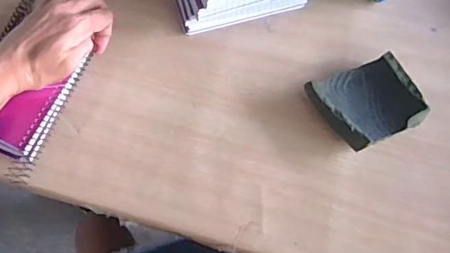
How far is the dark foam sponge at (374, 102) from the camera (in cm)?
43.0
